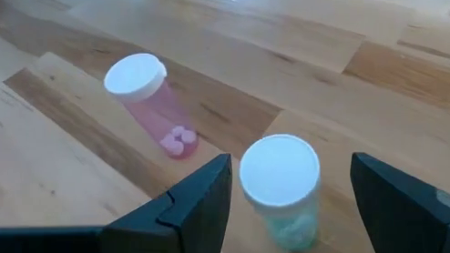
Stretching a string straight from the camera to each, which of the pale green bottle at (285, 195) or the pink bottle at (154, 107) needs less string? the pale green bottle
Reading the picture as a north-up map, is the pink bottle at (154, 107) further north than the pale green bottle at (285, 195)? yes
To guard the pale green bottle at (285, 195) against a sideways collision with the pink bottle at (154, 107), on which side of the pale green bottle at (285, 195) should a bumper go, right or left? left
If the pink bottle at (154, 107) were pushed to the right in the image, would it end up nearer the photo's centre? yes
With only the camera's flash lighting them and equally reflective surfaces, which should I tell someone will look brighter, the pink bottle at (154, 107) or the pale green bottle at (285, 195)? the pale green bottle
